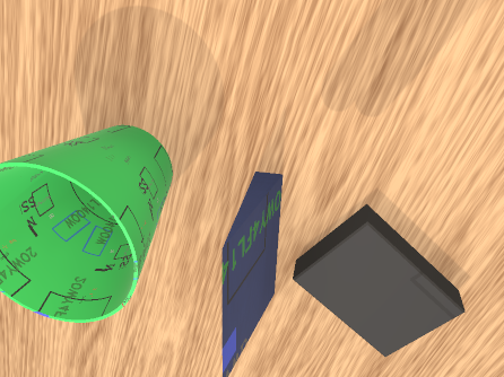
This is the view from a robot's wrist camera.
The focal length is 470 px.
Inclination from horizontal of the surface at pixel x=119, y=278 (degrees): 81
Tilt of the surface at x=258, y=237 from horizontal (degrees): 79
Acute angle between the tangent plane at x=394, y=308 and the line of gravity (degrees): 90
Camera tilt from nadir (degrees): 28
